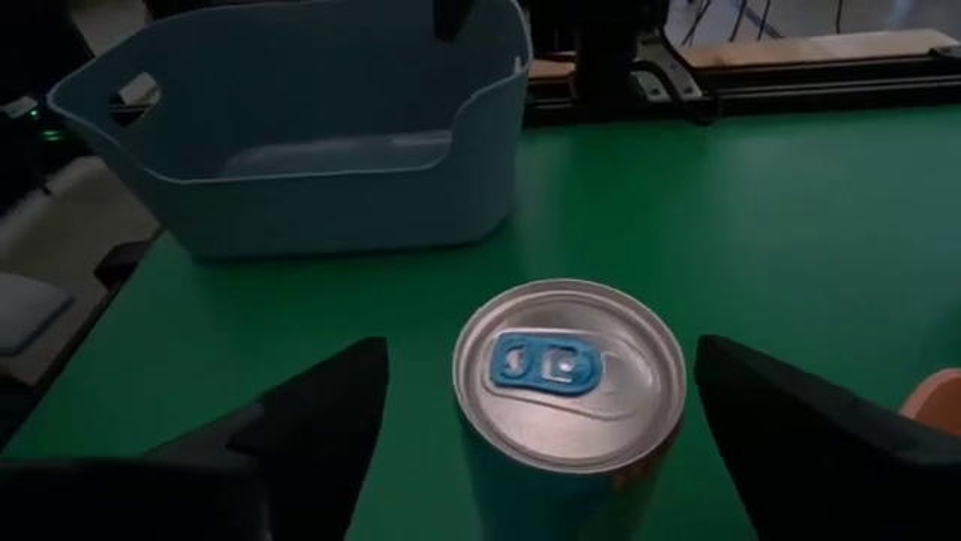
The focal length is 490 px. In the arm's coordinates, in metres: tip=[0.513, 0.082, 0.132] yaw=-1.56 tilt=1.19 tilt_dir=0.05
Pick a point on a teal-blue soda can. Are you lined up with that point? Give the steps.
Teal-blue soda can: pixel (572, 376)
Where the gripper would land if lowered vertically: (533, 362)
Error right in the picture ≈ 0.008 m
Error up in the picture ≈ -0.003 m
Picture right, in the arm's axes = (cos(yaw), sin(yaw)) = (cos(-1.56), sin(-1.56)) = (0.011, -1.000)
Picture up, in the arm's axes = (-sin(yaw), cos(yaw)) = (1.000, 0.011)
Move = error right · picture right + error up · picture up = 0.008 · (0.011, -1.000) + (-0.003) · (1.000, 0.011) = (-0.003, -0.008) m
Target = tip + move = (0.513, 0.082) + (-0.003, -0.008) = (0.510, 0.074) m
Length of the move = √((-0.003)² + (-0.008)²) = 0.009 m
Lined up (within 0.02 m)? 0.009 < 0.02, so yes
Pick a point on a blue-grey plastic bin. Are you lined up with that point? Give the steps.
Blue-grey plastic bin: pixel (322, 142)
Where the gripper would land if lowered vertically: (533, 362)
Error right in the picture ≈ -0.176 m
Error up in the picture ≈ 0.350 m
Picture right, in the arm's axes = (cos(yaw), sin(yaw)) = (cos(-1.56), sin(-1.56)) = (0.011, -1.000)
Picture up, in the arm's axes = (-sin(yaw), cos(yaw)) = (1.000, 0.011)
Move = error right · picture right + error up · picture up = -0.176 · (0.011, -1.000) + 0.350 · (1.000, 0.011) = (0.348, 0.180) m
Target = tip + move = (0.513, 0.082) + (0.348, 0.180) = (0.861, 0.262) m
Length of the move = √(0.348² + 0.180²) = 0.392 m
Lined up (within 0.02 m)? 0.392 ≥ 0.02, so no
